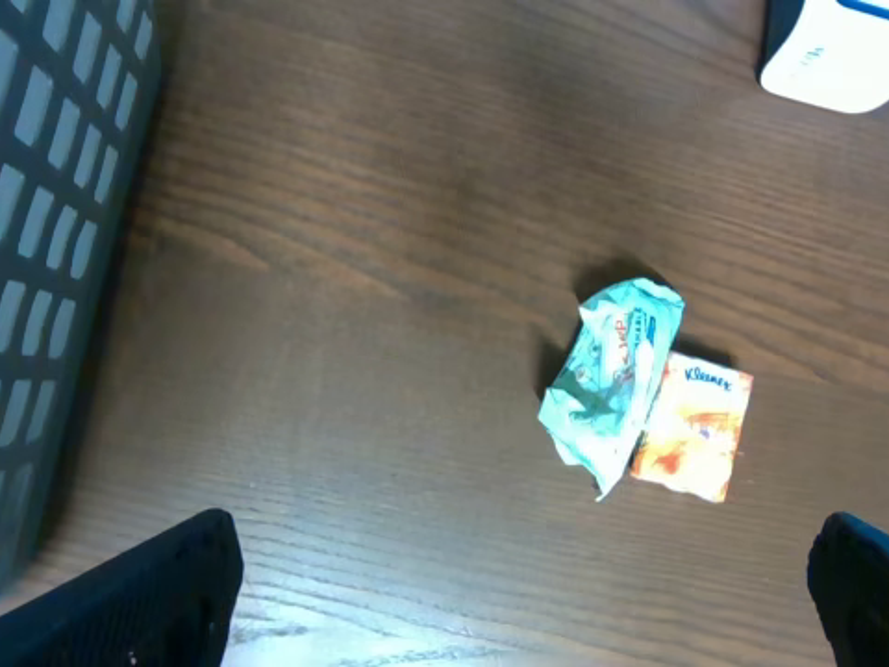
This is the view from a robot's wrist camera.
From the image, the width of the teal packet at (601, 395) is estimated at 4.8 centimetres.
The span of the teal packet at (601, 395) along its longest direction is 10.9 centimetres.
